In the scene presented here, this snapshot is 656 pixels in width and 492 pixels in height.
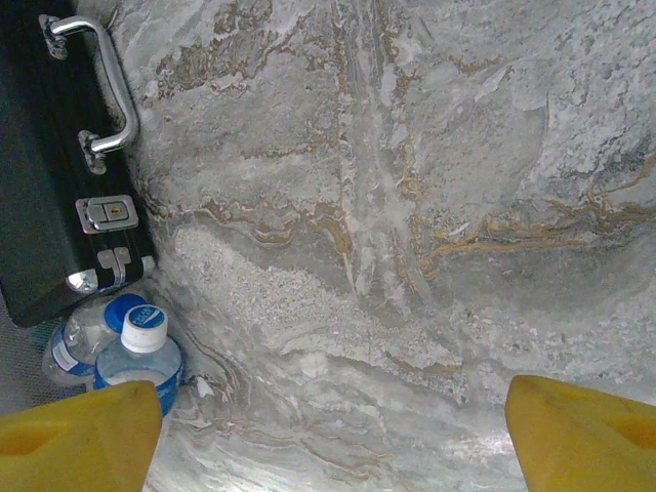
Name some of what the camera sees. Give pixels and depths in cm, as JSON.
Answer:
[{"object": "metal handle", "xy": [117, 84], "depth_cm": 29.9}]

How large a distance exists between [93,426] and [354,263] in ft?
0.50

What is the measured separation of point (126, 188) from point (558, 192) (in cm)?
30.5

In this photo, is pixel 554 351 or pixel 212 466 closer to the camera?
pixel 554 351

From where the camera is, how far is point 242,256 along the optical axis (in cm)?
26.4

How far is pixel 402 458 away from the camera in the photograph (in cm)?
21.6

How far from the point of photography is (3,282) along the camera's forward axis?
0.39 metres

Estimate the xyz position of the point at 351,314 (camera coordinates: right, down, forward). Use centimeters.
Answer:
(1.2, 3.7, 21.7)

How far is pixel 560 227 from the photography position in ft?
0.48

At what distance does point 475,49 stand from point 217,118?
16.0 centimetres

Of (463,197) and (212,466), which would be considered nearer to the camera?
(463,197)

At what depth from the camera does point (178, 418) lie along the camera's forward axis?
1.196ft

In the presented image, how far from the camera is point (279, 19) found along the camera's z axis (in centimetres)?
20.7

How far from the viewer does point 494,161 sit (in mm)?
157

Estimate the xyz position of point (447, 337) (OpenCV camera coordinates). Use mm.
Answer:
(55, 42, 185)

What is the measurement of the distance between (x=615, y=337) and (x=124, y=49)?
1.159ft

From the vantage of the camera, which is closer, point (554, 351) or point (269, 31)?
point (554, 351)

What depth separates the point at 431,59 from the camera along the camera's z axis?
0.539ft
